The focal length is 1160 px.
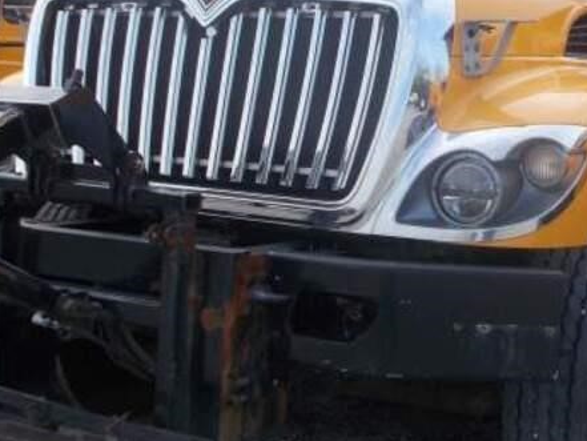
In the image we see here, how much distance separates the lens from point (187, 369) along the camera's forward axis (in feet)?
10.7

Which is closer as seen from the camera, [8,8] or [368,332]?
[368,332]

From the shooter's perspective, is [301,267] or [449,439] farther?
[449,439]

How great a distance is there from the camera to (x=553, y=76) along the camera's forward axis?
382cm

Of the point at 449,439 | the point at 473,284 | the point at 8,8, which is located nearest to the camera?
the point at 473,284

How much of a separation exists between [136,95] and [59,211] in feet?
1.49

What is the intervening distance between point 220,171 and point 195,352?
669mm

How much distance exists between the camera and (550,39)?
155 inches

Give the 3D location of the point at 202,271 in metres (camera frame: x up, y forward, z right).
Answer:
(-0.14, 3.26, -0.25)

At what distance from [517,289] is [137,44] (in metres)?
1.52

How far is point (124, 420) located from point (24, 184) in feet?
2.58

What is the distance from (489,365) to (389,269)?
0.40m

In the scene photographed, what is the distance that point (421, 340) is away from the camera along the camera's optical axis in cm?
322

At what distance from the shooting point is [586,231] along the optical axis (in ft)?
10.9

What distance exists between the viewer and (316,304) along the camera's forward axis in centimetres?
343

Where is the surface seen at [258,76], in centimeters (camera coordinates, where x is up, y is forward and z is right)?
(45, 361, -11)

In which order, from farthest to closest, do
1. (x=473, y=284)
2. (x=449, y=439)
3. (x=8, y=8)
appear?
1. (x=8, y=8)
2. (x=449, y=439)
3. (x=473, y=284)

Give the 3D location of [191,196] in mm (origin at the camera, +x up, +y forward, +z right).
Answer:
(69, 3307, -284)

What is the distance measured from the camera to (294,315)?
3.43 m

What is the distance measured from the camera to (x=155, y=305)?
3.39 meters

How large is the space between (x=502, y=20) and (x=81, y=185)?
144 centimetres

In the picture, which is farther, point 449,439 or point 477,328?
point 449,439

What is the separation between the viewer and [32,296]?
3366 millimetres
